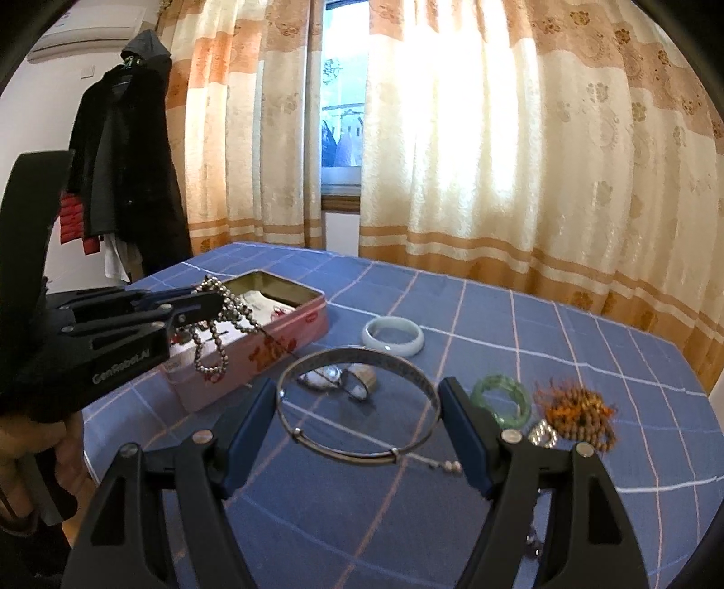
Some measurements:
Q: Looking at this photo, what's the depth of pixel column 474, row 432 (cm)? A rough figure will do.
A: Roughly 8 cm
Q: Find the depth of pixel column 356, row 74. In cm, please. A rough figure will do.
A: Roughly 82 cm
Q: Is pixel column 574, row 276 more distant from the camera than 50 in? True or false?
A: False
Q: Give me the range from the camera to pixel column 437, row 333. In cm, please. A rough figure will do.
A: Roughly 34 cm
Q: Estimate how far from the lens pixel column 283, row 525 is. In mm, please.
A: Roughly 131 mm
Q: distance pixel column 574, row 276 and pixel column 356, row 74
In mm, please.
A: Roughly 1087 mm
